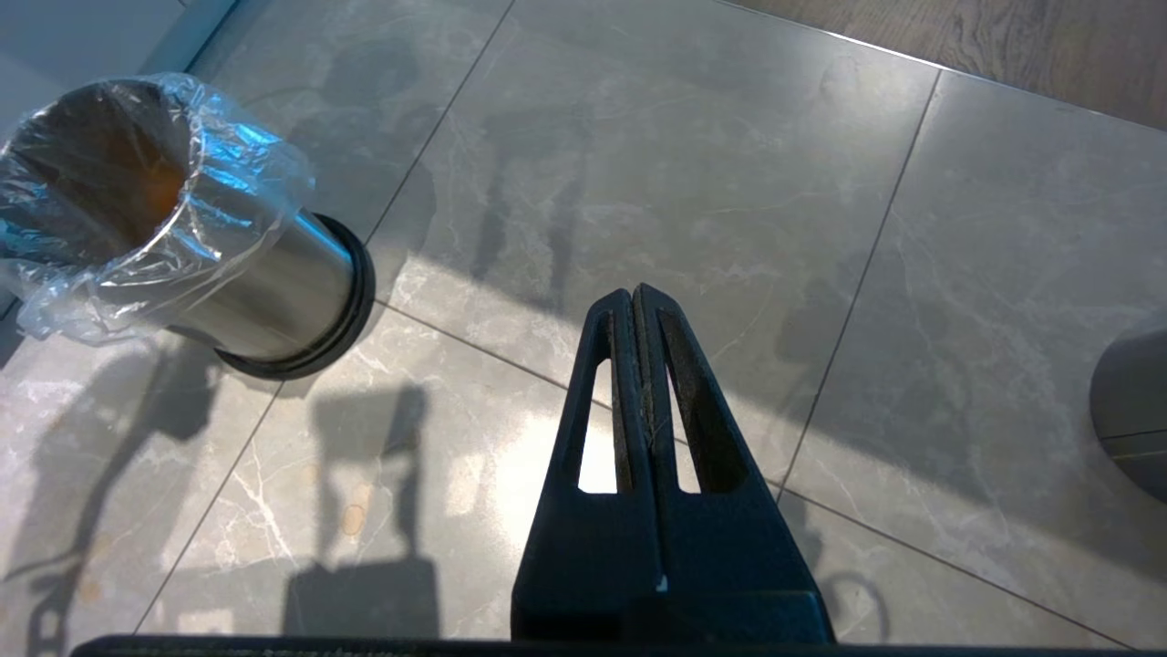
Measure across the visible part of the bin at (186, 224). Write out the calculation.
Real size ~ 20.9 cm
Edges: (168, 327), (210, 88)
Apparent size = sqrt((210 - 168)**2 + (327 - 88)**2) = 243 px
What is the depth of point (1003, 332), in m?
0.66
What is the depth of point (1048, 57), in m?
0.75
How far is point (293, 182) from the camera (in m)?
0.54
